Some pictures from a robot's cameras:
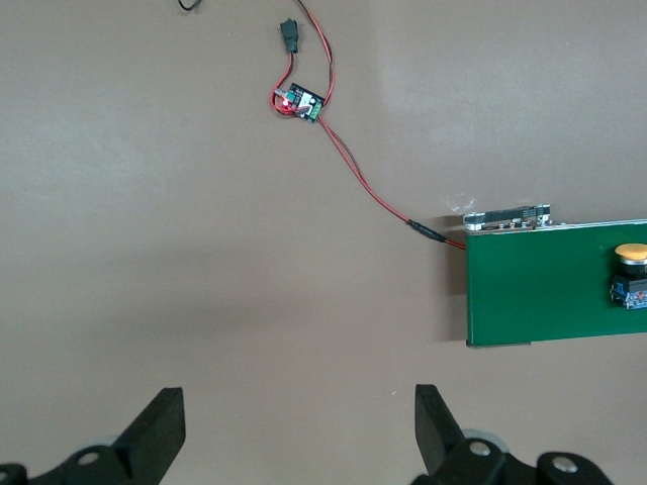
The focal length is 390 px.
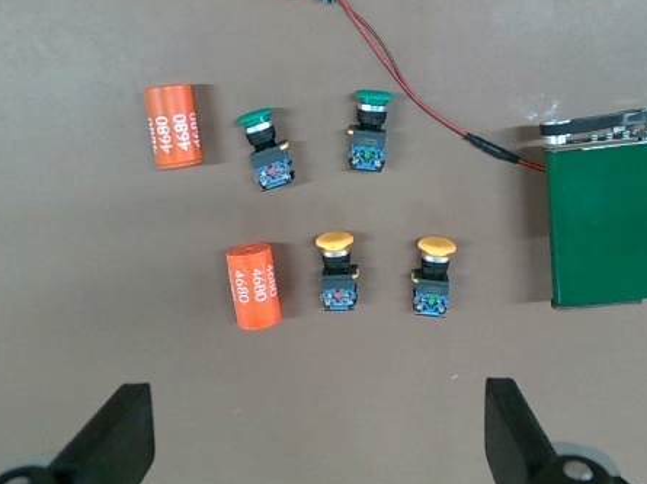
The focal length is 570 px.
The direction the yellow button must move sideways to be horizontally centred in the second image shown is left.
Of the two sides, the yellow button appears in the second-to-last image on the right.
